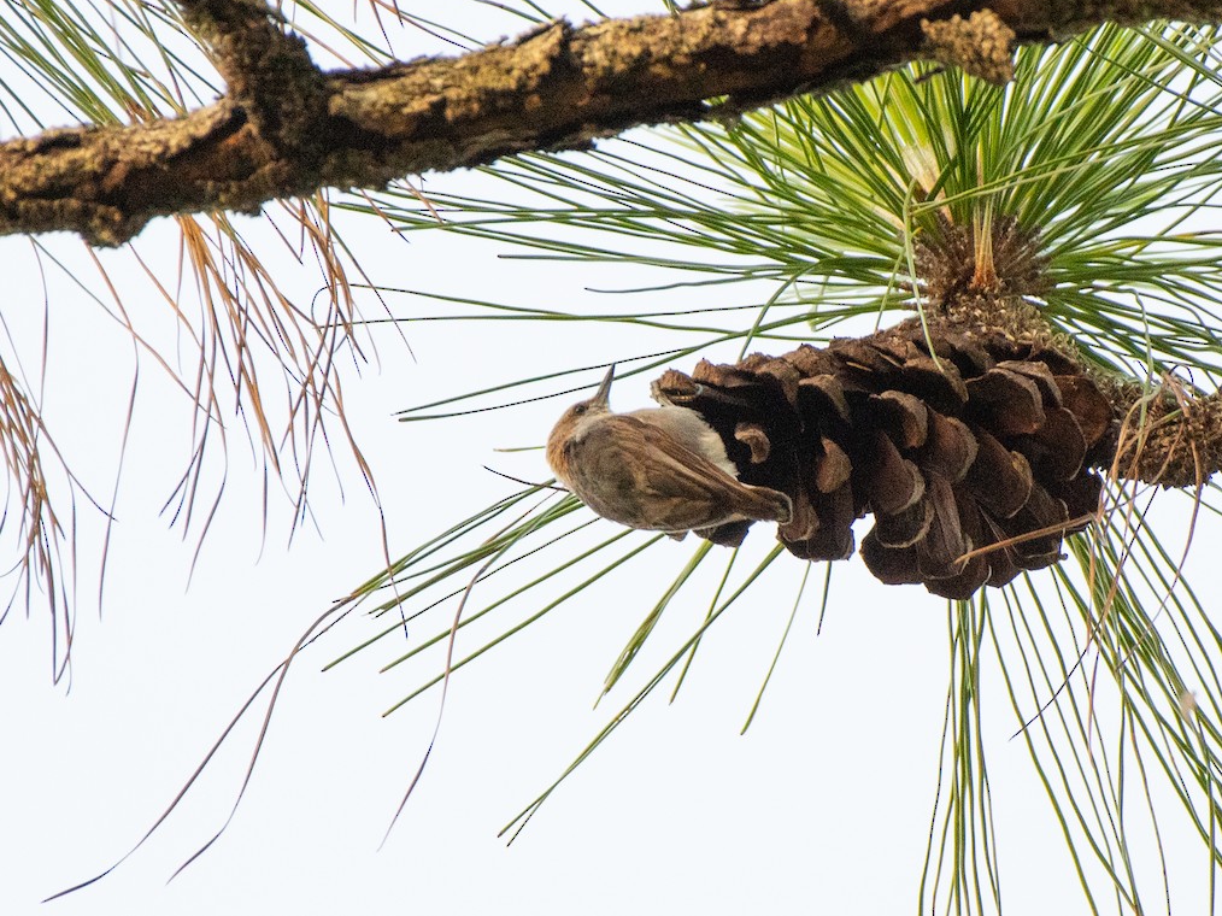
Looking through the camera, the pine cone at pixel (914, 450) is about 0.778 m away.
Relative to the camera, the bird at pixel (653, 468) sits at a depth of 0.745 m.
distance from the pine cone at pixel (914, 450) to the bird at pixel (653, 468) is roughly 0.103 m
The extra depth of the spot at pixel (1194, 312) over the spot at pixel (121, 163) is 0.244 m.
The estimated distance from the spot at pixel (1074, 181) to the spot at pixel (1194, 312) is 0.074 m.
